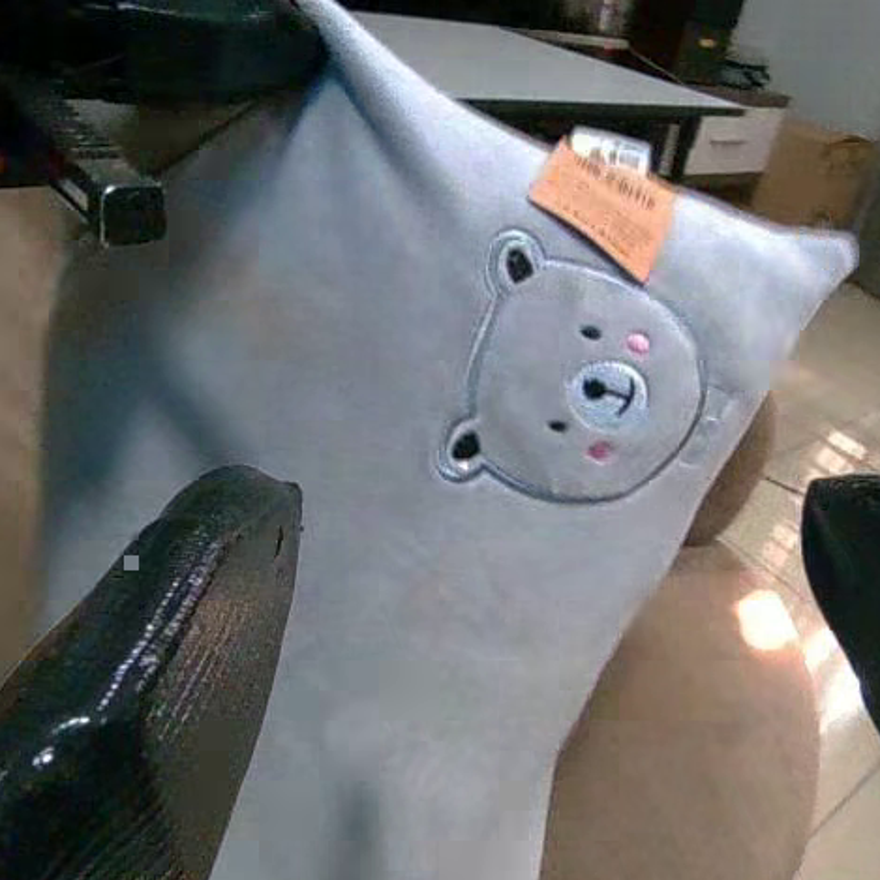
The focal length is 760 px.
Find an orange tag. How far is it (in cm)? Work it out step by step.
Pixel: (603, 184)
Edge pixels: (548, 156), (664, 242)
Apparent span = sqrt((664 - 548)^2 + (242 - 156)^2) = 144 px
Real span: about 4.3 cm
Depth = focal length * real span / apparent span = 760 * 4.3 / 144 = 22.7 cm
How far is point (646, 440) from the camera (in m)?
0.233
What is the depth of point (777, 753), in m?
0.584
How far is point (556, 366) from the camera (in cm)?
22.5
